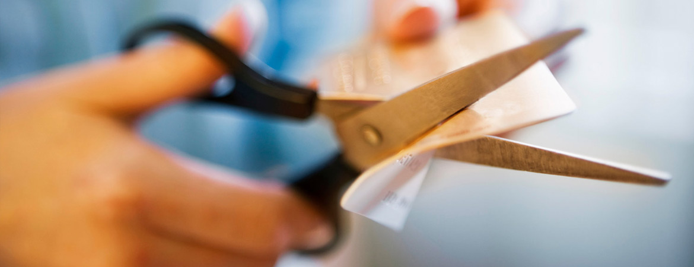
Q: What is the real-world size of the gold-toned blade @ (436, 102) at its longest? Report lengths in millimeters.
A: It's 70 millimeters long.
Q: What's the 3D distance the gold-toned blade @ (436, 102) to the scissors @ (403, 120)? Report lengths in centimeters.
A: ~1.2 centimeters
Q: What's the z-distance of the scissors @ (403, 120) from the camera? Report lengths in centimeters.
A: Close to 13.2 centimeters.
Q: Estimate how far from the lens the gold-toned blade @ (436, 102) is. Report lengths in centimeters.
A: The depth is 12.3 centimeters.
